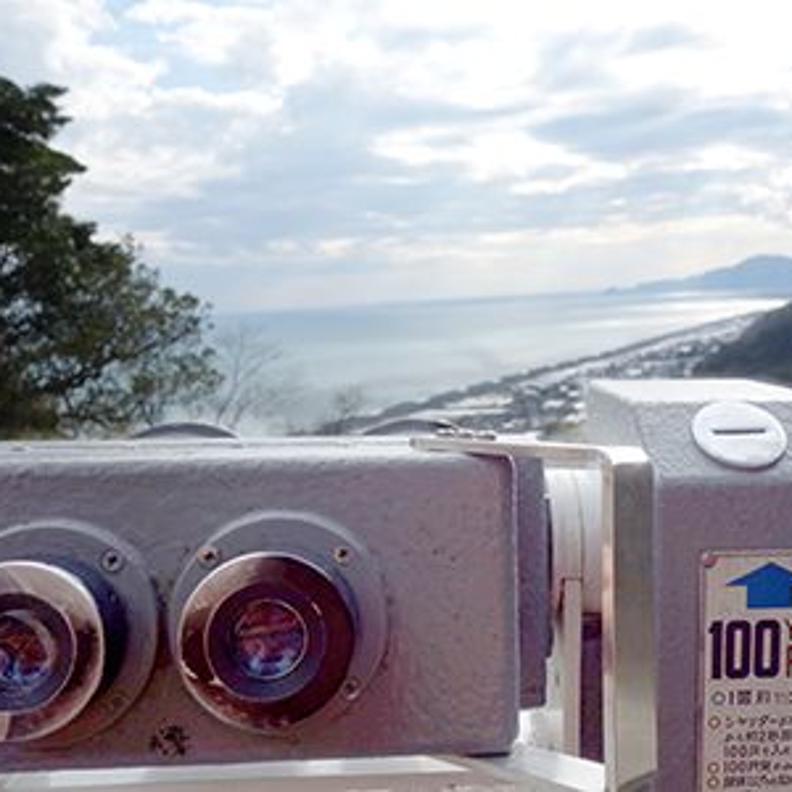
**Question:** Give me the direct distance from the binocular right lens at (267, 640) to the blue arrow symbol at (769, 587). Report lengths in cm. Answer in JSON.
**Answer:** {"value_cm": 15.0}

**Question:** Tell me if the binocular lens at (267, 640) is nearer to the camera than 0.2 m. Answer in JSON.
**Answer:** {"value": false}

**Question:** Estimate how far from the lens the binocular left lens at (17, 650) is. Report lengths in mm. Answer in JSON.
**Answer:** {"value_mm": 290}

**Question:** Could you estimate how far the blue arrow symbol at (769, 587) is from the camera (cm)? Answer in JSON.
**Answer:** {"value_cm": 32.9}

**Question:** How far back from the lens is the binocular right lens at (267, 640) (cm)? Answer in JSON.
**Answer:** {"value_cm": 29.0}

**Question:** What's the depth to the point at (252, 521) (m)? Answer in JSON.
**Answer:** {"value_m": 0.297}

